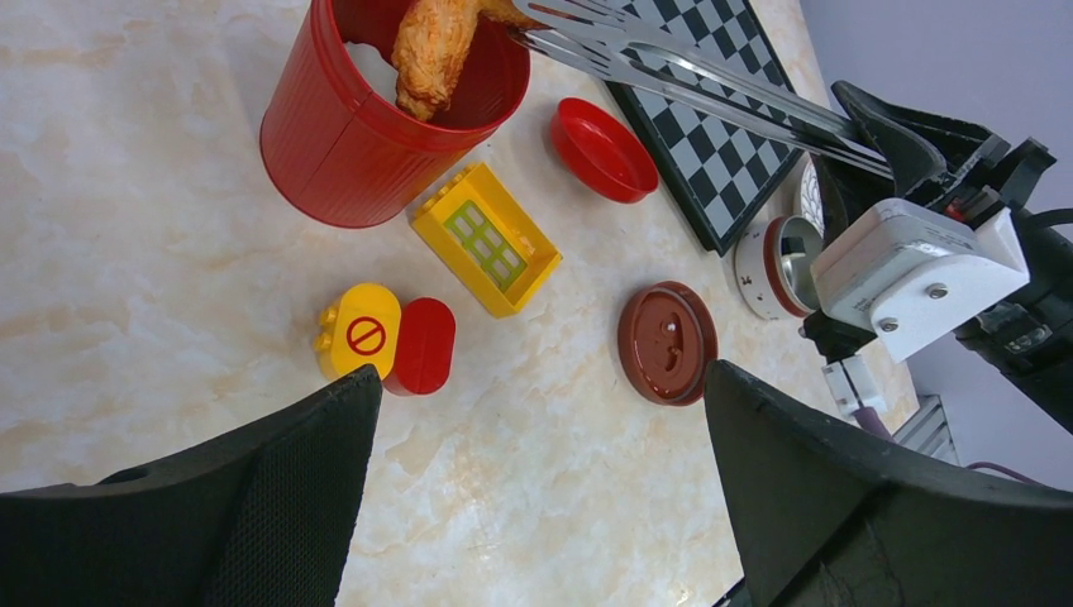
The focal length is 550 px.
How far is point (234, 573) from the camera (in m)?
0.077
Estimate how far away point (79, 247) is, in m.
0.282
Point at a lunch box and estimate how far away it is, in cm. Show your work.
Location: (776, 259)
Opposite edges: (777, 218), (777, 319)
Span in pixels = 319 − 218 = 101 px
Physical span ≈ 11.0 cm
Distance from the camera = focal length × physical span ÷ span in pixels = 550 × 11.0 ÷ 101 = 59.9 cm
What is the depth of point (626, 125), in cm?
54.6
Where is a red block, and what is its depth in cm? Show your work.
Location: (423, 345)
Opposite edges: (414, 394), (435, 299)
Span in pixels = √((435 − 414)² + (394 − 299)²) = 97 px
Physical span ≈ 6.3 cm
Distance from the camera = focal length × physical span ÷ span in pixels = 550 × 6.3 ÷ 97 = 35.7 cm
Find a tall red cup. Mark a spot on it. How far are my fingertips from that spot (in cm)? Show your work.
Where the fingertips would meet: pixel (545, 374), depth ≈ 14.9 cm
Tall red cup: pixel (368, 141), depth ≈ 25.8 cm
Forward = object depth − fingertip depth = 25.8 − 14.9 = 10.9 cm
Right of the fingertips ≈ -8.4 cm
Down from the fingertips ≈ -9.6 cm
Straight-line distance = √(forward² + right² + down²) = √(10.9² + (-8.4)² + (-9.6)²) = 16.8 cm
